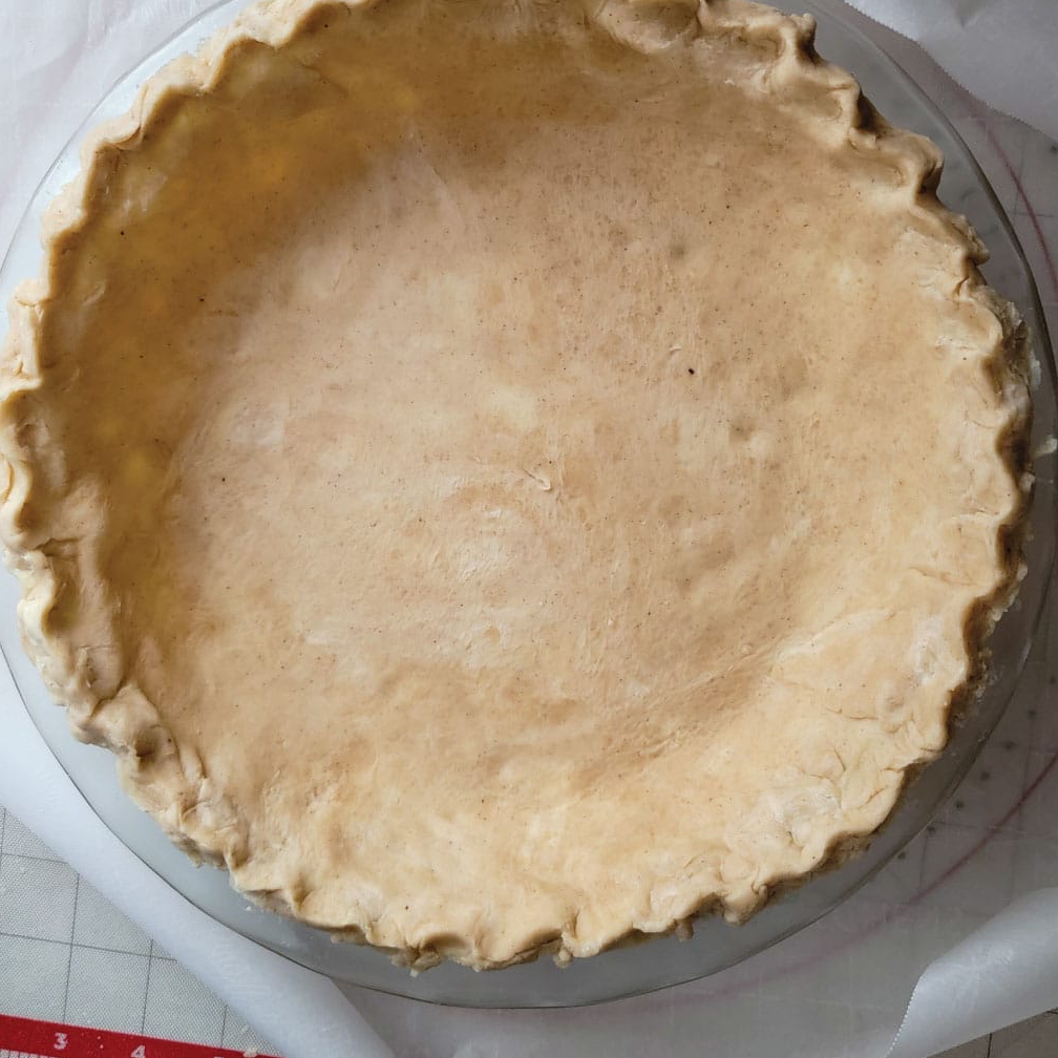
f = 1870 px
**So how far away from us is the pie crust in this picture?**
Approx. 18.3 inches.

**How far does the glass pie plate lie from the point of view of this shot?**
Approx. 18.8 inches.

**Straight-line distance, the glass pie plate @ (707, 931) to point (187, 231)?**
Approx. 8.6 inches.

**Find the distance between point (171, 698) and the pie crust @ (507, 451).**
Approx. 4.0 inches.

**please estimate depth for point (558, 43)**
Approx. 17.2 inches.

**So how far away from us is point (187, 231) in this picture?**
Approx. 17.8 inches.

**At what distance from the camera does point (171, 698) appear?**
Approx. 17.7 inches.

